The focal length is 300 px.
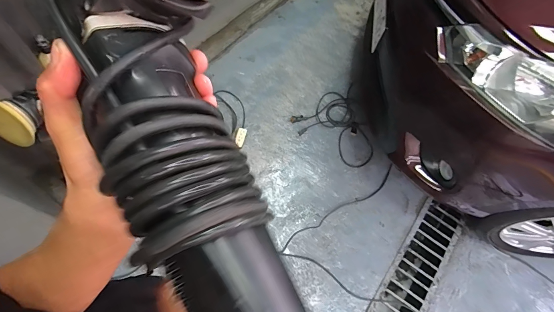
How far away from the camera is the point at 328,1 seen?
200.2cm

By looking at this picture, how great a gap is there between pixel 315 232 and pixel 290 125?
55.2 cm

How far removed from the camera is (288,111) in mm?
1606

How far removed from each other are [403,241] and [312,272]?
0.46m

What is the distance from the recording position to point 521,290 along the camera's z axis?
4.260 feet

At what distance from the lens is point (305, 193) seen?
1444 mm

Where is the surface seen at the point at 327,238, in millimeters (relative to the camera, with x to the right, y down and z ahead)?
(227, 367, 1348)

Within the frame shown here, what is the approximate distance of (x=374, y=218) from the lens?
1.38 m

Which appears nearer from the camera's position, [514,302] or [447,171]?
[447,171]

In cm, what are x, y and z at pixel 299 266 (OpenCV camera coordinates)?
(9.4, 46.7, 126.9)

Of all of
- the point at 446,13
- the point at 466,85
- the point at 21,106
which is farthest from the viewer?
the point at 446,13

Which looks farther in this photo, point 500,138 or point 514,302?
point 514,302

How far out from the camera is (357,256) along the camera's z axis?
1.32 metres

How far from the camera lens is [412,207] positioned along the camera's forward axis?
1.45m

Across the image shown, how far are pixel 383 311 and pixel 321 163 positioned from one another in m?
0.76

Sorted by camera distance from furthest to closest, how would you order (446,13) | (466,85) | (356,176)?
(356,176), (446,13), (466,85)

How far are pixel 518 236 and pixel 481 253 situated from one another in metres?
0.19

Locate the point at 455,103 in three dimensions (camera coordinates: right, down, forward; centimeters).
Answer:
(70.6, -20.7, 119.1)

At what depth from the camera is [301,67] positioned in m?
1.75

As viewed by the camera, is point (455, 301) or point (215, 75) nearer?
point (455, 301)

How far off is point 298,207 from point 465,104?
0.80 metres

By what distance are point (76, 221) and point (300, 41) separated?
5.840ft

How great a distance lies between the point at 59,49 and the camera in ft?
0.55
